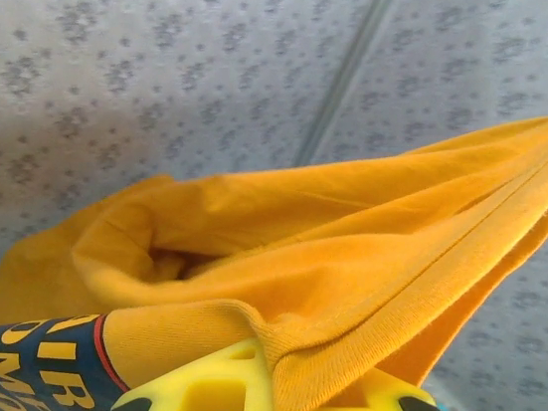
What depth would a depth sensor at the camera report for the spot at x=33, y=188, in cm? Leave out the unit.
52.8
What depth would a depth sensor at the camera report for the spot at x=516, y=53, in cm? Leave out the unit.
62.9
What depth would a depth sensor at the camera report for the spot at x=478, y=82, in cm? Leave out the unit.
67.5
